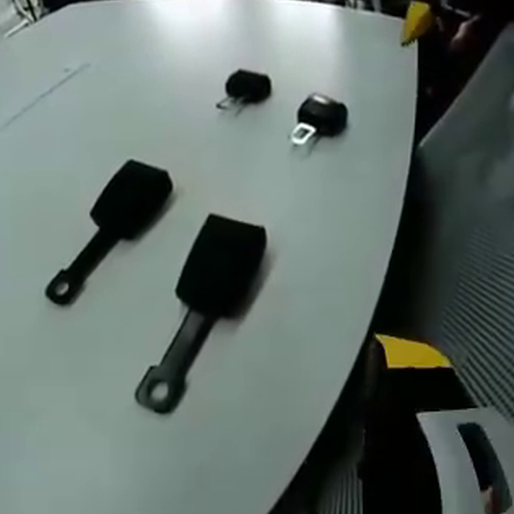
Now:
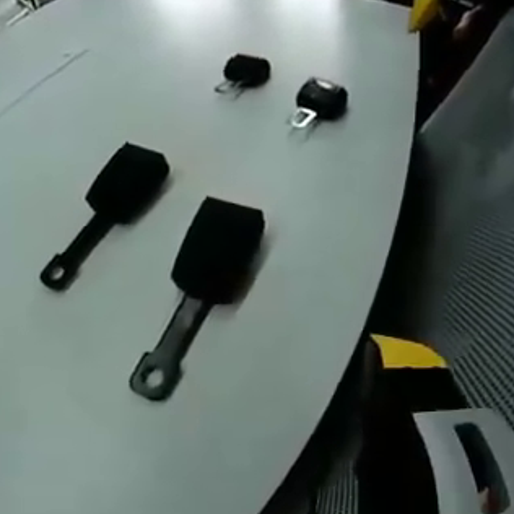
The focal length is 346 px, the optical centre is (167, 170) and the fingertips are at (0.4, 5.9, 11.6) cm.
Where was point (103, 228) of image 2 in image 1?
[107, 244]
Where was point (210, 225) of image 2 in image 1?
[213, 242]
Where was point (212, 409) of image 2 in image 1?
[215, 420]
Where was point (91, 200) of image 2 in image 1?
[96, 216]
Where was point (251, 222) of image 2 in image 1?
[253, 238]
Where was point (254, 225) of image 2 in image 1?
[257, 241]
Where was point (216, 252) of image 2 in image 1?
[219, 268]
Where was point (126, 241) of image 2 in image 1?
[130, 257]
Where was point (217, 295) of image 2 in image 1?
[220, 309]
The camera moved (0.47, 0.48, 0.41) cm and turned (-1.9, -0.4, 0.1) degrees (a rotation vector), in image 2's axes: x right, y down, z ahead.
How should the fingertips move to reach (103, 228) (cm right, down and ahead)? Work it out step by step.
Match in image 1: (107, 244)
Lens distortion: small
Without the rotation = (107, 244) rotated by (1.9, 0.4, -0.1) degrees = (110, 232)
Shift in x = 110 - 103 = 7 px, too small to triangulate
Estimated depth ≈ 29.5 cm
Right of the camera ≈ -5.6 cm
Down from the camera ≈ 5.1 cm
From the fingertips = (right, down, depth) - fingertips = (-5.6, 5.1, 29.5) - (0.4, 5.9, 11.6) = (-6.0, -0.8, 17.9) cm
Between the fingers? no
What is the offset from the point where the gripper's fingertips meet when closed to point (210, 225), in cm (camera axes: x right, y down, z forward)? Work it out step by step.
Match in image 1: (213, 242)
Lens distortion: small
Without the rotation = (213, 242) rotated by (1.9, 0.4, -0.1) degrees = (215, 230)
Shift in x = 215 - 210 = 5 px, too small to triangulate
Estimated depth ≈ 24.8 cm
Right of the camera = (x - centre x) · depth / focal length = (210 - 167) · 24.8 / 346 = 3.1 cm
Down from the camera = (y - centre y) · depth / focal length = (225 - 170) · 24.8 / 346 = 3.9 cm
From the fingertips = (right, down, depth) - fingertips = (3.1, 3.9, 24.8) - (0.4, 5.9, 11.6) = (2.7, -2.0, 13.2) cm
Between the fingers? no
